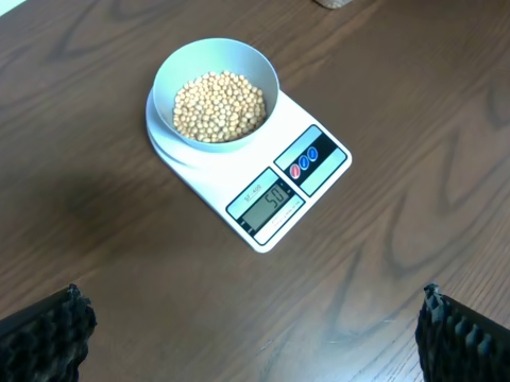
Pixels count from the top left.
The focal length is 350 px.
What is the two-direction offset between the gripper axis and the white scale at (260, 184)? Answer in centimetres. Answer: right: 0.3 and down: 8.2
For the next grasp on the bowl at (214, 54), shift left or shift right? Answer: left
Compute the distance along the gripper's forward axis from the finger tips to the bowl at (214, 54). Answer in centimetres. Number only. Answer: 30.9
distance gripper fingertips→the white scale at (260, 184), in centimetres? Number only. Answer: 27.3
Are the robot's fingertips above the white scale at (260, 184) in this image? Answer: no
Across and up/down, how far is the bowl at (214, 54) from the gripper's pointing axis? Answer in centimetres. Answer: left: 4.5 and up: 4.2
